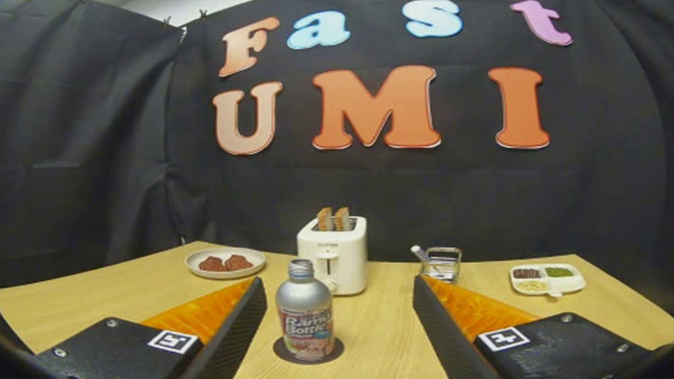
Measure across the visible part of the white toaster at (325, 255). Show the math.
Physical size: about 13.0 cm
Endpoints: (298, 255), (366, 255)
Apparent size = 366 - 298 = 68 px
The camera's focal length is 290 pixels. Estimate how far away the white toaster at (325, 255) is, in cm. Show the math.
Distance = focal length * physical size / apparent size = 290 * 13.0 / 68 = 55.4 cm
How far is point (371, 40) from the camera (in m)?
0.74
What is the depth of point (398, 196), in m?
0.77
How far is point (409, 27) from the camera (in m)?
0.70
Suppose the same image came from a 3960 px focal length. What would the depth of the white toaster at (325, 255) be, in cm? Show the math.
Distance = focal length * physical size / apparent size = 3960 * 13.0 / 68 = 757.1 cm
